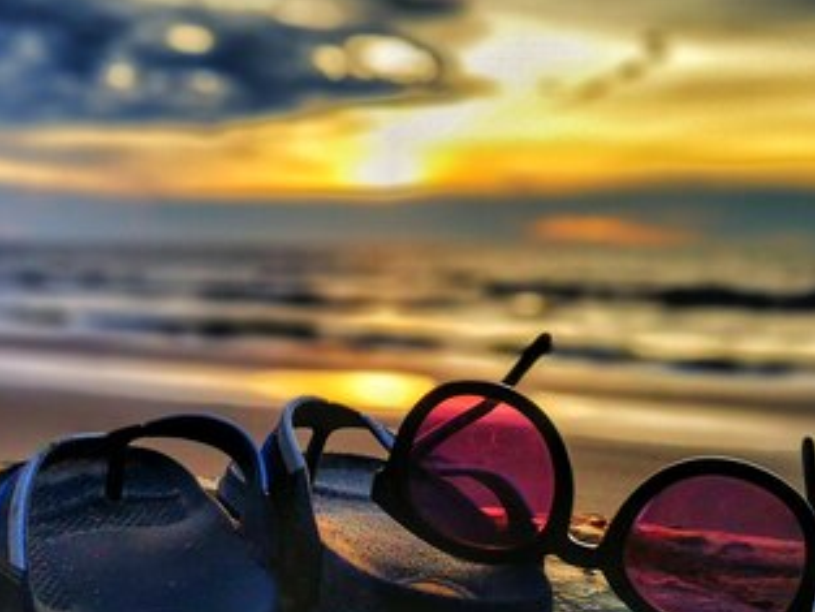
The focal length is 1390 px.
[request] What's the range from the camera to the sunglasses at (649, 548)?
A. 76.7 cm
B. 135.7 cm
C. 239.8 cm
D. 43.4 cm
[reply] D. 43.4 cm
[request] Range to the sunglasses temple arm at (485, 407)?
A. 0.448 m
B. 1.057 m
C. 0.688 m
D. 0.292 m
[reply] A. 0.448 m
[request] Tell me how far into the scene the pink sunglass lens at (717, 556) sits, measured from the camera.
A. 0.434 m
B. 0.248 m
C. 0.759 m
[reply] A. 0.434 m
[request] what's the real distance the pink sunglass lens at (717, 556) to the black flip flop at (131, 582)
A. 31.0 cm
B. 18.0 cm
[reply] B. 18.0 cm
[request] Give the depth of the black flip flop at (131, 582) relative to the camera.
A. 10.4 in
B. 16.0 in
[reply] B. 16.0 in
